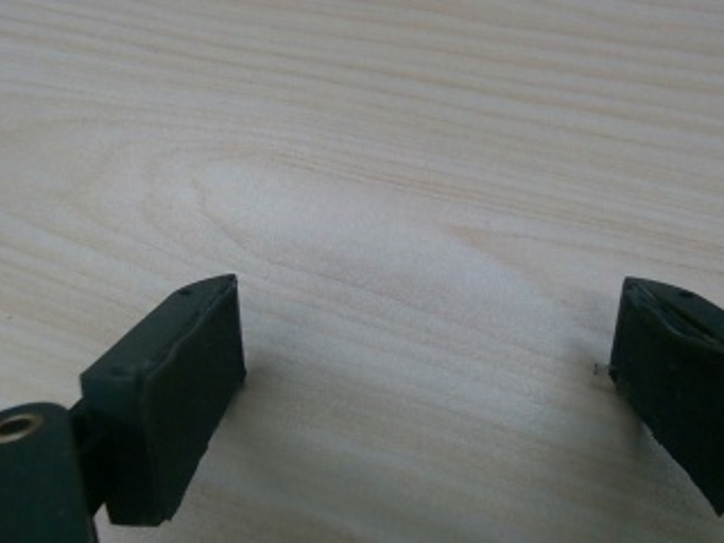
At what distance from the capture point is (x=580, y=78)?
144 mm

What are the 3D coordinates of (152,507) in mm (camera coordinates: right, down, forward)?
(-26, 29, 62)

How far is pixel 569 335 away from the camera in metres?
0.107

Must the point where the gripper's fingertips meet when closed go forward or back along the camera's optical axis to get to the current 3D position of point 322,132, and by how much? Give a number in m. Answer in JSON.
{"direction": "forward", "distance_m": 0.026}

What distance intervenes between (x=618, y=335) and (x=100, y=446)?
3.21 inches

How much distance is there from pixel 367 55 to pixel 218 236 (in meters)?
0.075

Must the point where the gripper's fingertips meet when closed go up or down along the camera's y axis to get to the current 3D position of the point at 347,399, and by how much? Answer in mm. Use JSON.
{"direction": "down", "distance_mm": 20}

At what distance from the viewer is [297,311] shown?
11.3cm

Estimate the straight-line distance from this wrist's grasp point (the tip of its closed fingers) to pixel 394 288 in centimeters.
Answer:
0.7

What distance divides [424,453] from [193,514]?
4.5 cm

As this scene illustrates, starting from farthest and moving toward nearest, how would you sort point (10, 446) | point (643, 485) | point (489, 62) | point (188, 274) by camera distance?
point (489, 62)
point (188, 274)
point (643, 485)
point (10, 446)

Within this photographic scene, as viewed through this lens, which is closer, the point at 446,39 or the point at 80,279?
the point at 80,279

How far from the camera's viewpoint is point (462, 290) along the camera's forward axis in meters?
0.113

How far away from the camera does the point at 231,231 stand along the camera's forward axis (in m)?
0.124

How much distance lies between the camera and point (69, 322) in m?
0.114

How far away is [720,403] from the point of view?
6.3 centimetres

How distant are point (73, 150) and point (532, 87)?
0.433 feet

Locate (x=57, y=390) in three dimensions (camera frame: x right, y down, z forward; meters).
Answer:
(-0.064, 0.025, 0.107)

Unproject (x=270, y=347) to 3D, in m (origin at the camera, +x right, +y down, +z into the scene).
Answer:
(-0.020, 0.017, 0.109)

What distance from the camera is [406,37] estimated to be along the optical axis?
0.512 ft

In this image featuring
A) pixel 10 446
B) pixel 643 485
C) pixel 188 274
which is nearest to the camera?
pixel 10 446

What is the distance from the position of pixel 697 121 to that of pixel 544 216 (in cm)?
5.9

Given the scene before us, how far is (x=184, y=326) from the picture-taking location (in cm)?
7.1

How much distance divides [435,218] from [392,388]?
4.4 centimetres

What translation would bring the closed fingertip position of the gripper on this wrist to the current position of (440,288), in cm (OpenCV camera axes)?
(0.4, -0.2, 0.2)

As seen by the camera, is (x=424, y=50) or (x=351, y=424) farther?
(x=424, y=50)

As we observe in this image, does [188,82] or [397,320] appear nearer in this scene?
[397,320]
